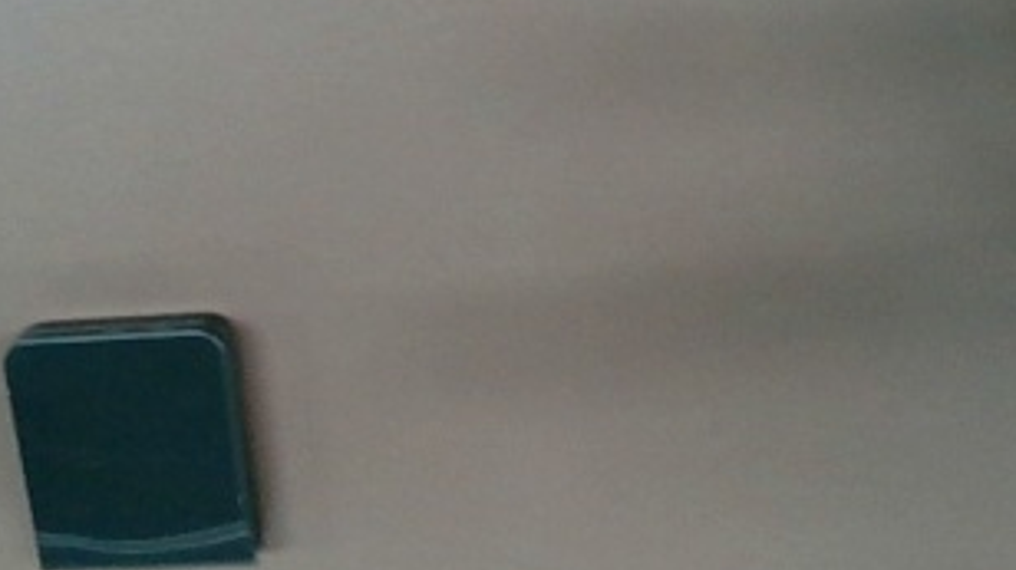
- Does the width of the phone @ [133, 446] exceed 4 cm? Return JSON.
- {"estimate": true}
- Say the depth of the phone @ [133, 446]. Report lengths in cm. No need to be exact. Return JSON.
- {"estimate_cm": 40}
